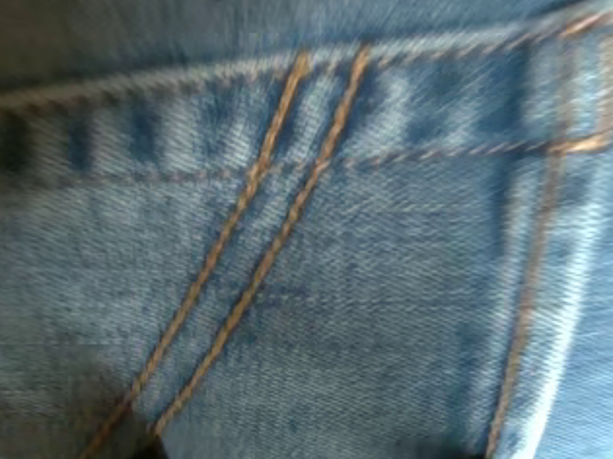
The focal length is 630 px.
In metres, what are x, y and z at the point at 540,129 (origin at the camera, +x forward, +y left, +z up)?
(0.073, -0.027, 0.011)

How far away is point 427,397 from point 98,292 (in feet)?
0.157

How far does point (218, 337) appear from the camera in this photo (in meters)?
0.086

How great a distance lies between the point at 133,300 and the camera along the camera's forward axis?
83mm

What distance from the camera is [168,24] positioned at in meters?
0.066

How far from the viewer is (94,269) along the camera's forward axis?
0.082 m

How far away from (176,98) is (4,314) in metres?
0.040

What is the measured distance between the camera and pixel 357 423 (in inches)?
3.62

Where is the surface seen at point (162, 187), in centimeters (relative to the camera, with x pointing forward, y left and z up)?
(7.6, 1.7, 0.5)

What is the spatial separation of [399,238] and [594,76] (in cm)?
2.9

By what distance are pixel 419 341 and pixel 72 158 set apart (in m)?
0.050

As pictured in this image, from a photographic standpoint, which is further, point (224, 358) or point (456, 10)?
point (224, 358)

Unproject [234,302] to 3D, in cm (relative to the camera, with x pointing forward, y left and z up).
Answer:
(8.4, 0.9, -1.0)

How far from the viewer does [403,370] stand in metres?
0.088

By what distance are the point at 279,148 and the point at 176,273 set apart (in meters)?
0.022

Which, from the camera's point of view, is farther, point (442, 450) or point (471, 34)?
point (442, 450)

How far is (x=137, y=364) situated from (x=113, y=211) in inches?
0.91

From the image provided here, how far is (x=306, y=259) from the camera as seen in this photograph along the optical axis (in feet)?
0.267

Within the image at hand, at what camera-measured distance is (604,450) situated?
93 millimetres

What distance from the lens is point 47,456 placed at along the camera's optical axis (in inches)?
3.71
